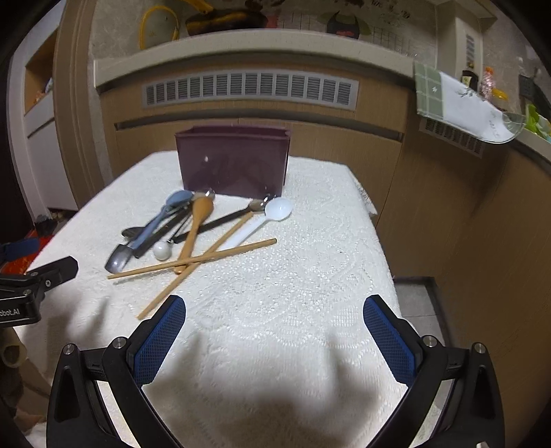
the surface at 405,269 depth - 746 mm.
the surface at 246,145 depth - 289 mm.
Distance (the surface at 297,375, the surface at 363,259) - 163 mm.
the surface at 137,341 depth estimate - 65 mm.
estimated 3D distance, the surface at 405,269 to the surface at 246,145 - 789 mm.
